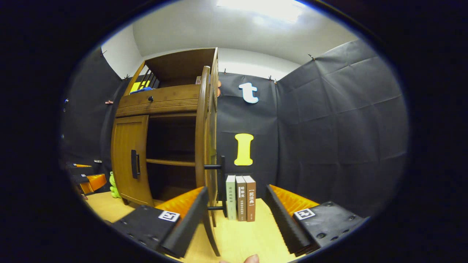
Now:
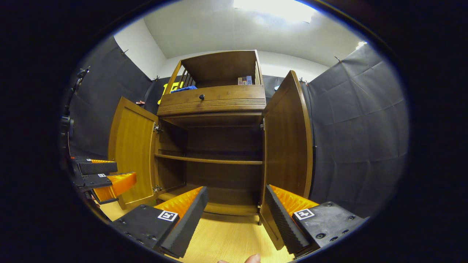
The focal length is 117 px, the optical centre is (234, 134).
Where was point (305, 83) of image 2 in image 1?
[274, 81]
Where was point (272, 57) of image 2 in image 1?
[246, 55]
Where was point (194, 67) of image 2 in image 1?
[157, 66]
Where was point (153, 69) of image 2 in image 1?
[125, 68]
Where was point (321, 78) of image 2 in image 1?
[291, 76]
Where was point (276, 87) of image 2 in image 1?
[241, 86]
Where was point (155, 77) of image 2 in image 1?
[125, 76]
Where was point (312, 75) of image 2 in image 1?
[283, 73]
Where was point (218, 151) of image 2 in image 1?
[175, 151]
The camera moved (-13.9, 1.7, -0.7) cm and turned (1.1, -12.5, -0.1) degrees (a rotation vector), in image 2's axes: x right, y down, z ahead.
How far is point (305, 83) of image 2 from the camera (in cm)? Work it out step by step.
Match in image 1: (274, 81)
Lens distortion: too large to triangulate
Depth ≈ 118.0 cm
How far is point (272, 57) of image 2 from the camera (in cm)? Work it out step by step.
Match in image 1: (246, 55)
Lens distortion: too large to triangulate
Depth ≈ 155.9 cm
